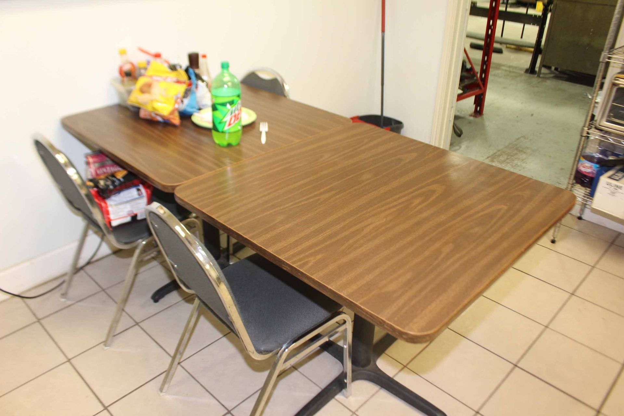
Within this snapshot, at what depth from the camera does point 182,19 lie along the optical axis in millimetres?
2246

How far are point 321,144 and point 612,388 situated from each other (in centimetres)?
136

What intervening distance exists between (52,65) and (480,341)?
201 centimetres

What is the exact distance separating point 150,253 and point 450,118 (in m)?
2.10

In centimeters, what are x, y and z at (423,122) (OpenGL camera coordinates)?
(73, 56, -325)

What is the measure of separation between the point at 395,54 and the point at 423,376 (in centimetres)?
217

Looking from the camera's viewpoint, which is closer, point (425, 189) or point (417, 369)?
point (425, 189)

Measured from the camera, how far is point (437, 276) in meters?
1.12

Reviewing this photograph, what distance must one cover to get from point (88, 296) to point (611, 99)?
2477mm

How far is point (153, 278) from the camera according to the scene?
2.27 metres

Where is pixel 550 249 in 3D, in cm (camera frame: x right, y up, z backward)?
(119, -21, -249)

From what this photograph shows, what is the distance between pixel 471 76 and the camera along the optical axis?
12.5 feet

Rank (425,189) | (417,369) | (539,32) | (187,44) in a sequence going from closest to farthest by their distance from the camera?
(425,189), (417,369), (187,44), (539,32)

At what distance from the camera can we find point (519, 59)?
559 cm

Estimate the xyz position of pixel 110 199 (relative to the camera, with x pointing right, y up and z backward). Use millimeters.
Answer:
(-743, 33, -1830)

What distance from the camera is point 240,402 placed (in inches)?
67.2

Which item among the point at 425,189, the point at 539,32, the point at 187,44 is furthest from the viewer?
the point at 539,32

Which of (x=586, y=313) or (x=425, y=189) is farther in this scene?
(x=586, y=313)

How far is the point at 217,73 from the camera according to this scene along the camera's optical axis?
2473 millimetres

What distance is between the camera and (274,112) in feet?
6.88

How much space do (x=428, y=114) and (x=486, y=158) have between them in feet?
1.88

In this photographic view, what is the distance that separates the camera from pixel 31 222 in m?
2.15

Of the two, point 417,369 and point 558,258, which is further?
point 558,258
